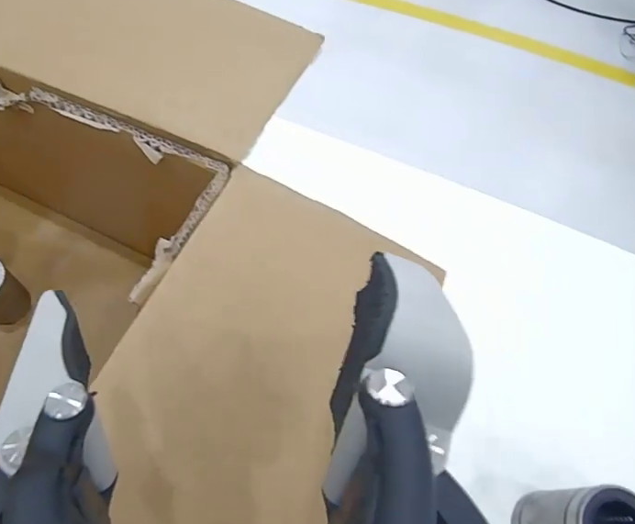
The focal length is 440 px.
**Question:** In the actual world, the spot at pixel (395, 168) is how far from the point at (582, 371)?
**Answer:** Approx. 243 millimeters.

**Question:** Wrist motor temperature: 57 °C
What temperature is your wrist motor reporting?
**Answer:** My wrist motor is reporting 57 °C.

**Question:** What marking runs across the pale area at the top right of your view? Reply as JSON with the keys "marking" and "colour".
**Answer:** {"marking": "stripe", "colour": "yellow"}

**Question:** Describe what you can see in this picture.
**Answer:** Two grey and black gripper fingers are held over an open brown cardboard box on a white surface, with a grey cylindrical object at the lower right.

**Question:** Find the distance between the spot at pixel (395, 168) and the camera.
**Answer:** Approx. 462 millimeters.

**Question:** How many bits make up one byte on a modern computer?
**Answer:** Eight bits

